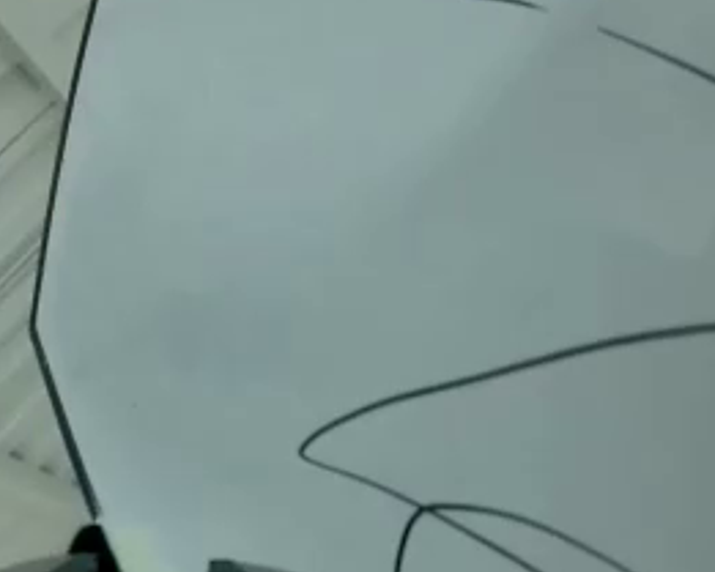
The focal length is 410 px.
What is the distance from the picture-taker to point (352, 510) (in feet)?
0.396

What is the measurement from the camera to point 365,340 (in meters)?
0.127

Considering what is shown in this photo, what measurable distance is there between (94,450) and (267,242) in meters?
0.222

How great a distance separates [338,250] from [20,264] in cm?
172.1

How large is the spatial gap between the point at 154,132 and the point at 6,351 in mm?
1804

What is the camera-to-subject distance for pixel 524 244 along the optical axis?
0.106 m

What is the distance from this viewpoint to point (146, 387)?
20.3 cm

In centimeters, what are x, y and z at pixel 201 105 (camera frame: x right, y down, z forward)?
(-7.1, -9.4, 19.5)

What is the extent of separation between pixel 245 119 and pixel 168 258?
0.268 ft

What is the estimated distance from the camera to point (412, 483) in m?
0.112

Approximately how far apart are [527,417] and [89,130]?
38.5cm

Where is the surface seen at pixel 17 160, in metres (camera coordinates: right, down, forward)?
(-1.169, -0.530, 1.142)

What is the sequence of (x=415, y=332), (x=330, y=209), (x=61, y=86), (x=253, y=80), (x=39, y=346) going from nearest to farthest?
(x=415, y=332)
(x=330, y=209)
(x=253, y=80)
(x=39, y=346)
(x=61, y=86)

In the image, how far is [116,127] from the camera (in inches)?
10.52

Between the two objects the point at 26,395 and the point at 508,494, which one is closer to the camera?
the point at 508,494

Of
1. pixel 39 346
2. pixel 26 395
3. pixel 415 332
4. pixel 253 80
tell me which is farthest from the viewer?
pixel 26 395

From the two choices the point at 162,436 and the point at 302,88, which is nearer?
the point at 302,88

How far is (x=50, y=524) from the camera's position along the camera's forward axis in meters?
1.867

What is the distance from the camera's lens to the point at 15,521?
64.70 inches

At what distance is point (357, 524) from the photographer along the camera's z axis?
11.9 centimetres

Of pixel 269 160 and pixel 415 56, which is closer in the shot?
pixel 415 56

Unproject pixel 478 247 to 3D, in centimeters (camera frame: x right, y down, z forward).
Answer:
(3.0, -1.0, 11.2)

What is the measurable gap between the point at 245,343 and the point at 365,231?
65mm
